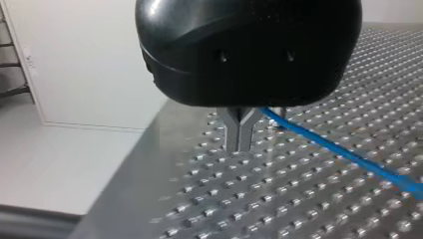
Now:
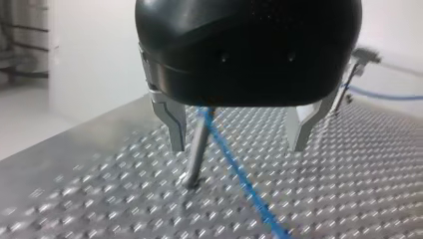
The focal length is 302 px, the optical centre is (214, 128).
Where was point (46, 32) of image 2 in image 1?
[9, 45]
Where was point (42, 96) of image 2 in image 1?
[29, 112]
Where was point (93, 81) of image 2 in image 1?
[77, 80]
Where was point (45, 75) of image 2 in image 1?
[23, 89]
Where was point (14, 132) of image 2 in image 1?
[19, 154]
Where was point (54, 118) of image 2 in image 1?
[49, 128]
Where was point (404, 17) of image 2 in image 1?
out of view
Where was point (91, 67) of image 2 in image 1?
[70, 67]
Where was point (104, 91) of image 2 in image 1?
[91, 87]
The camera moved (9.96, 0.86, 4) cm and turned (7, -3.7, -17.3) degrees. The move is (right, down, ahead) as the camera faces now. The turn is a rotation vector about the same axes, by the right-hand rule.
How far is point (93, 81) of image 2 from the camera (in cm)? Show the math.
In image 1: (77, 80)
Lens distortion: small
Corrected for the turn = (77, 80) rotated by (-7, 3.7, 17.3) degrees = (116, 84)
Disparity in x = 116 − 93 = 23 px
Pixels from centre = 116 − 214 = -98 px
Depth = (focal length × move right − pixels from centre × move ahead) / disparity = (302 × 9.96 − (-98) × 4) / 23 = (3007.92 − (-392)) / 23 = 3399.92 / 23 = 147.8 cm
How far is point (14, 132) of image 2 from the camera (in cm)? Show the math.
In image 1: (19, 154)
Lens distortion: small
Corrected for the turn = (19, 154) rotated by (-7, 3.7, 17.3) degrees = (40, 135)
Disparity in x = 40 − 14 = 26 px
Pixels from centre = 40 − 214 = -174 px
Depth = (focal length × move right − pixels from centre × move ahead) / disparity = (302 × 9.96 − (-174) × 4) / 26 = (3007.92 − (-696)) / 26 = 3703.92 / 26 = 142.5 cm
